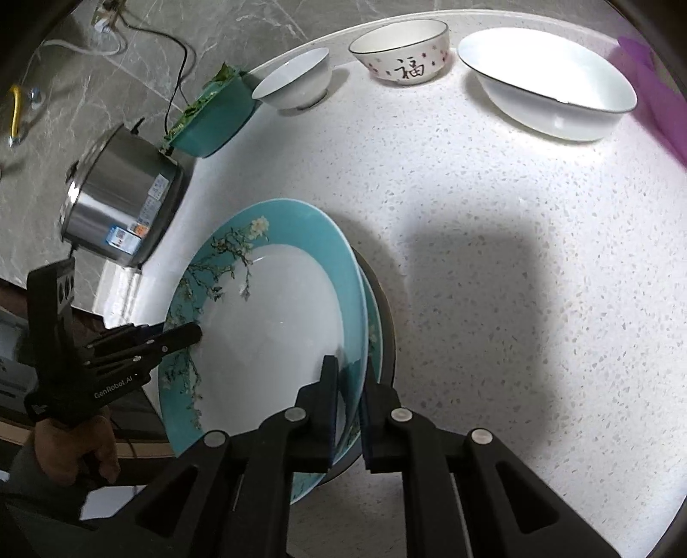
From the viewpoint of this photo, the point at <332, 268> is 15.4 centimeters away.
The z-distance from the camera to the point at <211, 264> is 21.3 centimeters.
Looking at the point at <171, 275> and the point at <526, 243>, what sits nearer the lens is the point at <526, 243>.
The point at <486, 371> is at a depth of 12.5 centimeters.
